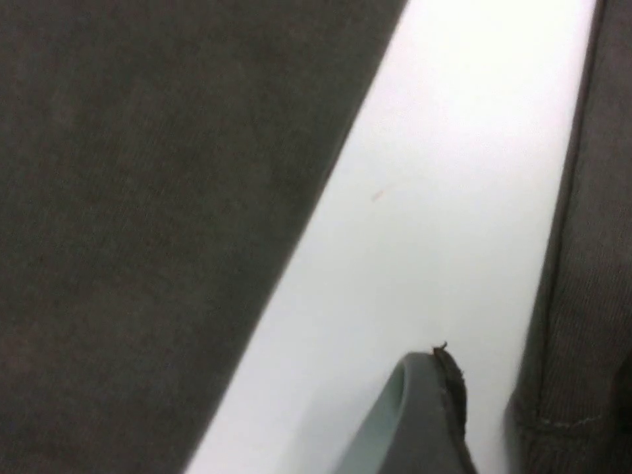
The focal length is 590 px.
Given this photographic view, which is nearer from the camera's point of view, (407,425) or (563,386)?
(407,425)

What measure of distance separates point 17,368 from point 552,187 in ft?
0.318

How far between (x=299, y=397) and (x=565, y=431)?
0.053 m

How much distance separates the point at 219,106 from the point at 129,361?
45 millimetres

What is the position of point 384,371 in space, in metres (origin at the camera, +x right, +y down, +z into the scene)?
(0.013, 0.025, 0.112)

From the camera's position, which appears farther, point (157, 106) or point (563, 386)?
point (563, 386)

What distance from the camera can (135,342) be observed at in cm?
10.0

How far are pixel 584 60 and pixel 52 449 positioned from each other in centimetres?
11.3

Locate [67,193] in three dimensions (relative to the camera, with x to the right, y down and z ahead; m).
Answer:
(-0.039, -0.007, 0.095)

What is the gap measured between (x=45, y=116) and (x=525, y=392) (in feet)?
0.325

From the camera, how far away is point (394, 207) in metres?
0.103

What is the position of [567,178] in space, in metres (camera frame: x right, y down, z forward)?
(0.046, -0.011, 0.109)

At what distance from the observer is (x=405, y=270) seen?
0.107 m

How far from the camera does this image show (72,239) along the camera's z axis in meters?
0.097

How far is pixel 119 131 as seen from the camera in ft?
0.307

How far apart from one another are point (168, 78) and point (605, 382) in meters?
0.098

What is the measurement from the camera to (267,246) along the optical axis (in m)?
0.100

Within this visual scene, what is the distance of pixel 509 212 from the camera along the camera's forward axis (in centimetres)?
10.9

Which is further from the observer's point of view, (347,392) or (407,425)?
(347,392)

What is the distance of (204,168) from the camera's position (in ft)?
0.314

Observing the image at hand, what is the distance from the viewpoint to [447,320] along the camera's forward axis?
4.40 inches
